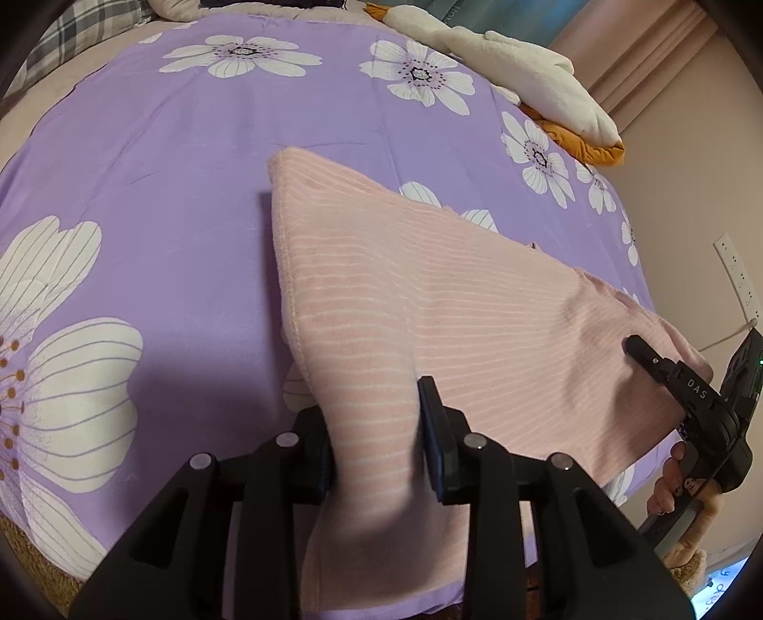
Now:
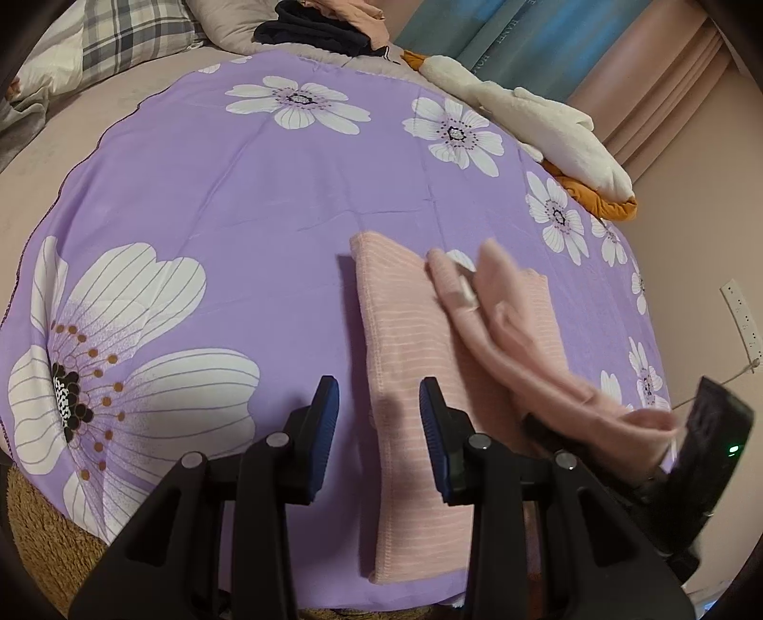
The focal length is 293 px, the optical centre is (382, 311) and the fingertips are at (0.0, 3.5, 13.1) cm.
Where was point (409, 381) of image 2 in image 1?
[341, 330]
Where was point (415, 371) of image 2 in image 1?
[347, 314]
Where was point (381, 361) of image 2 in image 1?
[295, 302]
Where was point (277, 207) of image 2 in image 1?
[191, 151]
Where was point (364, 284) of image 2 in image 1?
[278, 208]
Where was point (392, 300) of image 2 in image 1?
[316, 225]
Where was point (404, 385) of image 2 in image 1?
[332, 335]
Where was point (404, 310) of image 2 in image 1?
[332, 236]
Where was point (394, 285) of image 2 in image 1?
[321, 209]
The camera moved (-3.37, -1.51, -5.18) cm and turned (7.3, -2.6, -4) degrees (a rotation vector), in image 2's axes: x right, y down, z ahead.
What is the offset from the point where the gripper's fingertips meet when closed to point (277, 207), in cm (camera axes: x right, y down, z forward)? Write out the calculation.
Same point in image 1: (191, 151)
Lens distortion: too large to triangulate
Estimated depth ~ 22.4 cm
Right of the camera ~ -8.8 cm
Down from the camera ~ -8.8 cm
From the fingertips = (right, down, depth) - fingertips = (-8.8, -8.8, 22.4) - (0.0, 3.5, 13.1) = (-8.8, -12.3, 9.3) cm
Would closing now pinch that exact spot? no
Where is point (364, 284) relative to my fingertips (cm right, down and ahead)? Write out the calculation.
Same point in image 1: (278, 208)
Lens distortion: too large to triangulate
Estimated depth ~ 18.5 cm
Right of the camera = (x - centre x) * depth / focal length = (364 - 382) * 18.5 / 293 = -1.1 cm
Down from the camera = (y - centre y) * depth / focal length = (284 - 311) * 18.5 / 293 = -1.7 cm
From the fingertips = (right, down, depth) - fingertips = (-1.1, -1.7, 18.5) - (0.0, 3.5, 13.1) = (-1.1, -5.2, 5.4) cm
Would closing now pinch that exact spot? no
